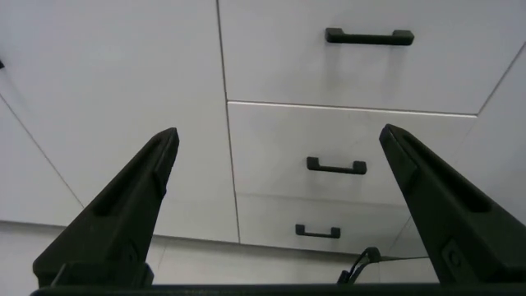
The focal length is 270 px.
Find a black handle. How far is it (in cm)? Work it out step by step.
Pixel: (403, 37)
Edge pixels: (325, 35), (413, 38)
Apparent size = √((413 − 325)² + (38 − 35)²) = 88 px
True size ≈ 10.5 cm
Distance = focal length × true size ÷ apparent size = 270 × 10.5 ÷ 88 = 32.2 cm
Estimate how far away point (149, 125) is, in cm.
45.9
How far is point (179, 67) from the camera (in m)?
0.387
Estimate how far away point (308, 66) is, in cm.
37.2
